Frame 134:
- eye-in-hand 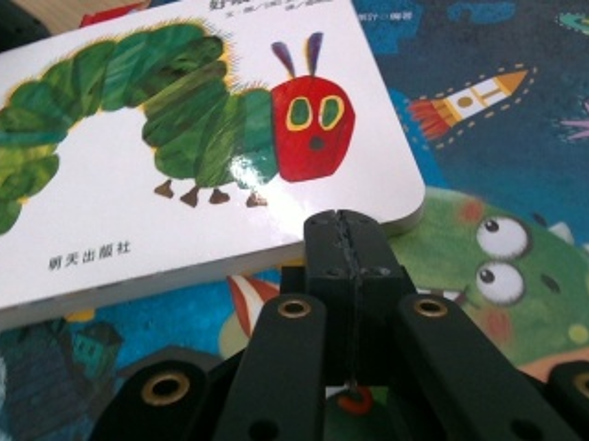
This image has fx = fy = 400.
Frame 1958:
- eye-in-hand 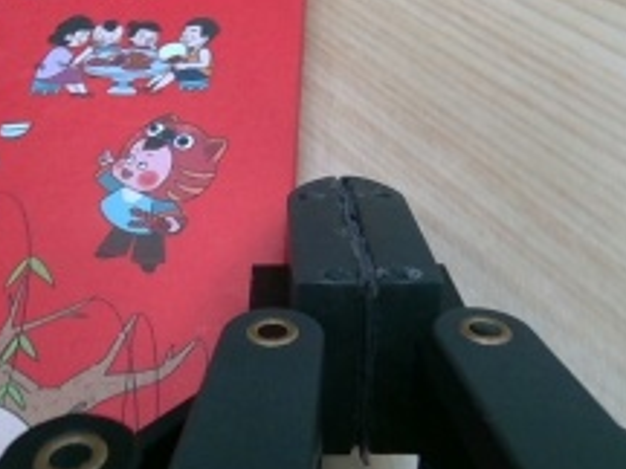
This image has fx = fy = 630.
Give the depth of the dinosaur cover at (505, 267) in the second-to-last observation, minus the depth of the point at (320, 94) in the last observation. -3.3 centimeters
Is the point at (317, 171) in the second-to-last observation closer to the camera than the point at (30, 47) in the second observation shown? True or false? true
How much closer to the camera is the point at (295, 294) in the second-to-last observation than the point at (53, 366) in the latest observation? 2.7 centimeters
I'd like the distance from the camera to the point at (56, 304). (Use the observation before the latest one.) 11.9 centimeters
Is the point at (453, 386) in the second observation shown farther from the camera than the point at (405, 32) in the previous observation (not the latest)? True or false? false
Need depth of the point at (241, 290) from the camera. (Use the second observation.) 9.1 centimeters
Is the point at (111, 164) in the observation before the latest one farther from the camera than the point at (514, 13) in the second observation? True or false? false
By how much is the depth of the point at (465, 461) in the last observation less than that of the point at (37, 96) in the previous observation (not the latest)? 9.1 centimeters
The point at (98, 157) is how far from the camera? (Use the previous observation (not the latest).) 12.6 centimeters
